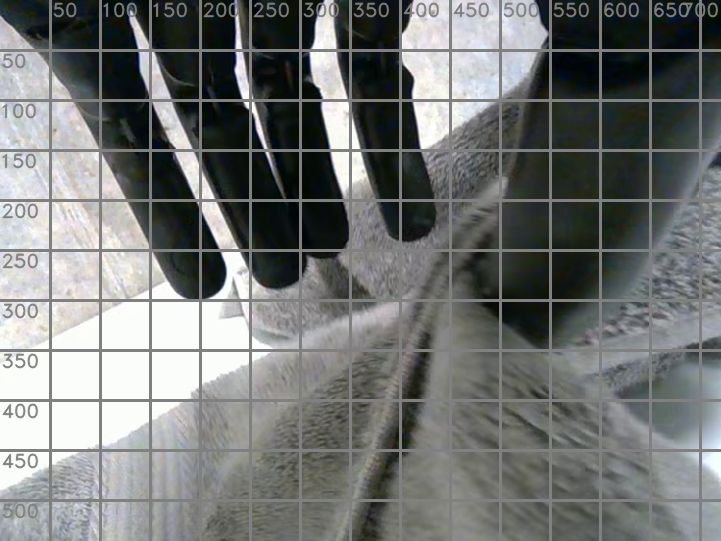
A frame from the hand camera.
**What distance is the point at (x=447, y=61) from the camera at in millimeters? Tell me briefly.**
Around 952mm.

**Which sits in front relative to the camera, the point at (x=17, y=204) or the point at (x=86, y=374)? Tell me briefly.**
I'd say the point at (x=86, y=374).

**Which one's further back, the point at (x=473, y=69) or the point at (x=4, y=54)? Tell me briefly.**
The point at (x=473, y=69) is farther.

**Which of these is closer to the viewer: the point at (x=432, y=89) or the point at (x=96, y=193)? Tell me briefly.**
It looks like the point at (x=96, y=193) is nearer.

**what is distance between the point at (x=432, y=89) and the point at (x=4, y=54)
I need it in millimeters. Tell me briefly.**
My estimate is 615mm.

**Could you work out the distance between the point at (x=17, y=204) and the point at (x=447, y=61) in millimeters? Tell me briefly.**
approx 698mm

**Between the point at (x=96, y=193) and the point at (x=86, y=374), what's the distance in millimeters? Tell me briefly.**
It's about 250mm.

